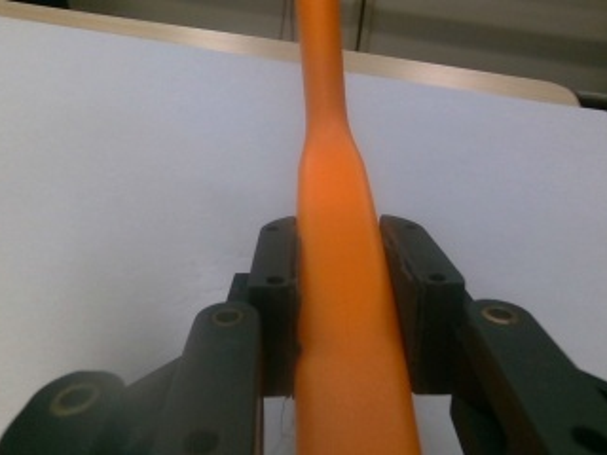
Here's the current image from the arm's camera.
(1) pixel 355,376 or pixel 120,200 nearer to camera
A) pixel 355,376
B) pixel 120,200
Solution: A
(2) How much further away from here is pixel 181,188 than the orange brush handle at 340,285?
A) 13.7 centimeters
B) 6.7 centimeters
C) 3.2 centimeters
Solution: A
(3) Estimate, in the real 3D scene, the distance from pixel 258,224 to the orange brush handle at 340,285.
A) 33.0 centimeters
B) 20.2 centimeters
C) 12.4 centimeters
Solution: C
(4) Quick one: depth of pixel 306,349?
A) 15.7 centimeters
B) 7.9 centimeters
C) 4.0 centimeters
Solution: B
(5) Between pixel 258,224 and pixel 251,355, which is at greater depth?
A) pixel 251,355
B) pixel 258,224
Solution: B
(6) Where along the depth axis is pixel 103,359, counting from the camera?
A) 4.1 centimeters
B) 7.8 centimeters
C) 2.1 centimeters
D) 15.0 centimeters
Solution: D
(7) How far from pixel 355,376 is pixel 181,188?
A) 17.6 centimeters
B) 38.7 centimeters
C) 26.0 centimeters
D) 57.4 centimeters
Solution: A
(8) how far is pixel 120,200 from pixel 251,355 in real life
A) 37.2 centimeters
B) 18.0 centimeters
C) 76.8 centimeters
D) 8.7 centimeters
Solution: B
